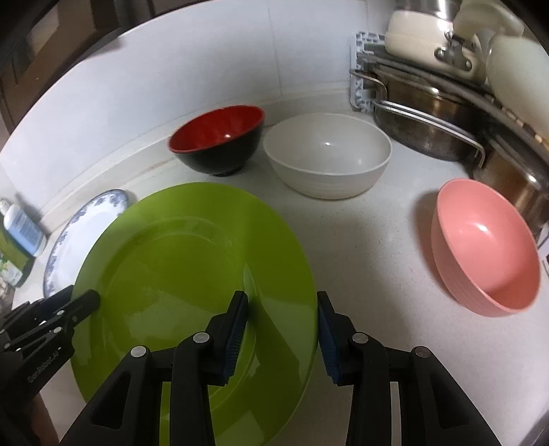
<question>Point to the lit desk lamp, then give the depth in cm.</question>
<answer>not in view</answer>
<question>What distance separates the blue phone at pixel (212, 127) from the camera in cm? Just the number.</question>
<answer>not found</answer>
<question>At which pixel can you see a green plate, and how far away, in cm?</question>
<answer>(178, 278), 13.6 centimetres</answer>
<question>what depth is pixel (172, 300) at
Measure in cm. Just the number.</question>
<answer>12.8</answer>
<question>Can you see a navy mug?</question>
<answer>no</answer>
